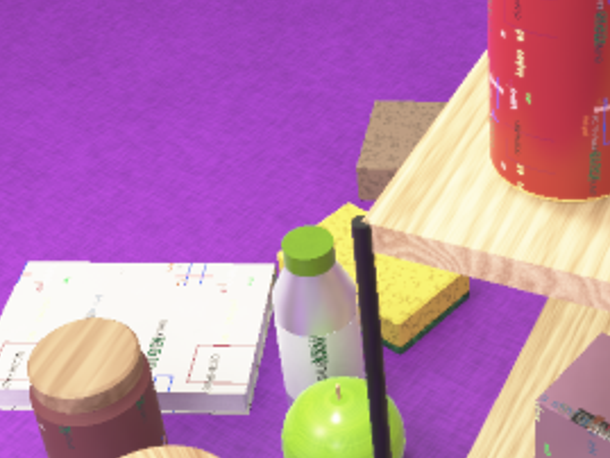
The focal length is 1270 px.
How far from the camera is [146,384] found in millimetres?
696

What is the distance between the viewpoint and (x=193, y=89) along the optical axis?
109.1 centimetres

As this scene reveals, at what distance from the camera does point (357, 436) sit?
27.28 inches

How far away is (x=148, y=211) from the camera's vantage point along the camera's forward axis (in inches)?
37.86

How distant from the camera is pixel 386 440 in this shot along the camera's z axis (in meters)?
0.585

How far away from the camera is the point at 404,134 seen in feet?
3.127
